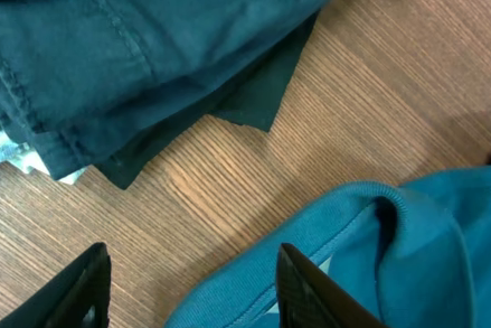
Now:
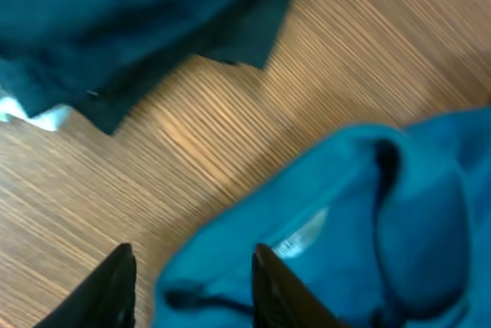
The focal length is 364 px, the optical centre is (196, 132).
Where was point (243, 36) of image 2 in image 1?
[249, 100]
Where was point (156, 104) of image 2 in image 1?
[167, 159]
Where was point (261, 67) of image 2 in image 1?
[266, 130]
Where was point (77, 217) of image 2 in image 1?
hidden
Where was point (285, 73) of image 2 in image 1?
[289, 131]
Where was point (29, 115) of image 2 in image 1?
[55, 175]
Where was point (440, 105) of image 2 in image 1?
[438, 163]
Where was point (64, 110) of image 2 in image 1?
[84, 168]
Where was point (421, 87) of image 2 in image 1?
[418, 146]
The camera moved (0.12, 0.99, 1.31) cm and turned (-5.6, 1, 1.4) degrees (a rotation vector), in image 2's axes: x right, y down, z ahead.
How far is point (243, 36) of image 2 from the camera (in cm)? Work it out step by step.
In image 1: (249, 100)
Lens distortion: small
With the camera's turn undone = (249, 100) rotated by (5.6, -1, -1.4) degrees = (242, 63)
Parallax in y = 63 - 36 = 27 px
Pixels from centre = 63 - 132 = -69 px
Depth = (focal length * move down - pixels from centre * move ahead) / parallax = (364 * 0.99 - (-69) * 1.31) / 27 = (360.36 - (-90.39)) / 27 = 450.75 / 27 = 16.7 cm
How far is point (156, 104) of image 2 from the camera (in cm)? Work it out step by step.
In image 1: (167, 159)
Lens distortion: small
With the camera's turn undone = (167, 159) rotated by (5.6, -1, -1.4) degrees = (161, 124)
Parallax in y = 124 - 104 = 20 px
Pixels from centre = 124 - 132 = -8 px
Depth = (focal length * move down - pixels from centre * move ahead) / parallax = (364 * 0.99 - (-8) * 1.31) / 20 = (360.36 - (-10.48)) / 20 = 370.84 / 20 = 18.5 cm
